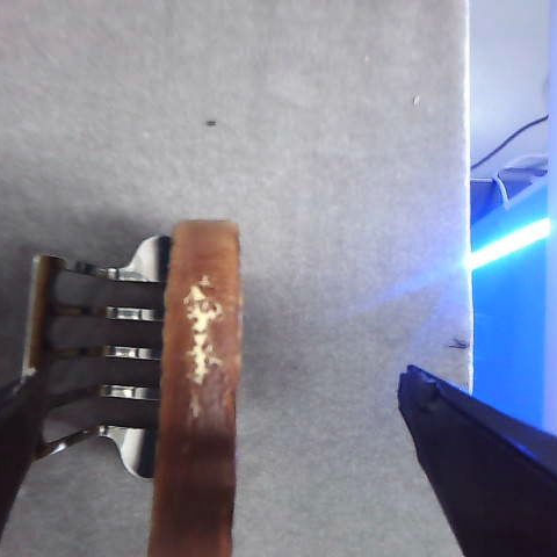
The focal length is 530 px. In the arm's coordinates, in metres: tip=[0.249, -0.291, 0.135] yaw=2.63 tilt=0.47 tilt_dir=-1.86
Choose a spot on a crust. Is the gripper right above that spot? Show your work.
Crust: pixel (200, 384)
Spot straight below the gripper: (225, 385)
Gap right in the image ≈ -0.004 m
Gap up in the image ≈ 0.003 m
Image right, in the arm's axes = (cos(yaw), sin(yaw)) = (cos(2.63), sin(2.63)) = (-0.872, 0.490)
Image up, in the arm's axes = (-sin(yaw), cos(yaw)) = (-0.490, -0.872)
Move = gap right * image right + gap up * image up = -0.004 * (-0.872, 0.490) + 0.003 * (-0.490, -0.872) = (0.002, -0.005) m
Goal = tip + move = (0.249, -0.291) + (0.002, -0.005) = (0.251, -0.296) m
Length of the move = sqrt(0.002^2 + (-0.005)^2) = 0.005 m
Lined up (within 0.02 m)? 0.005 < 0.02, so yes
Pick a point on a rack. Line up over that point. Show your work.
Rack: pixel (95, 349)
Spot straight below the gripper: (225, 385)
Gap right in the image ≈ -0.078 m
Gap up in the image ≈ 0.006 m
Image right, in the arm's axes = (cos(yaw), sin(yaw)) = (cos(2.63), sin(2.63)) = (-0.872, 0.490)
Image up, in the arm's axes = (-sin(yaw), cos(yaw)) = (-0.490, -0.872)
Move = gap right * image right + gap up * image up = -0.078 * (-0.872, 0.490) + 0.006 * (-0.490, -0.872) = (0.065, -0.043) m
Goal = tip + move = (0.249, -0.291) + (0.065, -0.043) = (0.314, -0.334) m
Length of the move = sqrt(0.065^2 + (-0.043)^2) = 0.078 m
Lined up already (within 0.02 m)? 0.078 >= 0.02, so no
